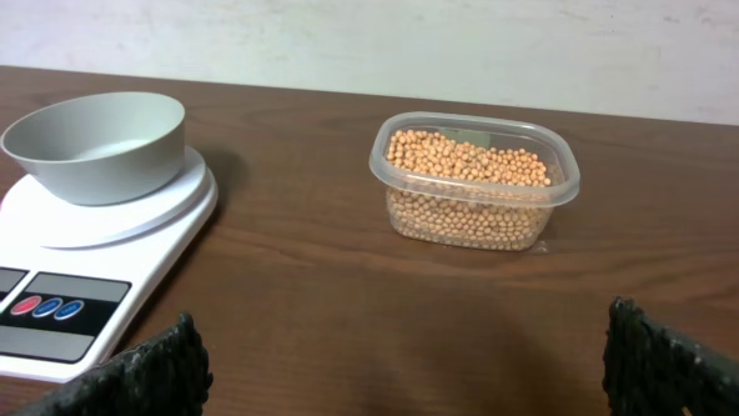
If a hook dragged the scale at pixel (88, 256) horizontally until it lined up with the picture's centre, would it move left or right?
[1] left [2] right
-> [2] right
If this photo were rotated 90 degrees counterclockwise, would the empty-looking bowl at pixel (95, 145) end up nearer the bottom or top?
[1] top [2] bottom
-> [2] bottom
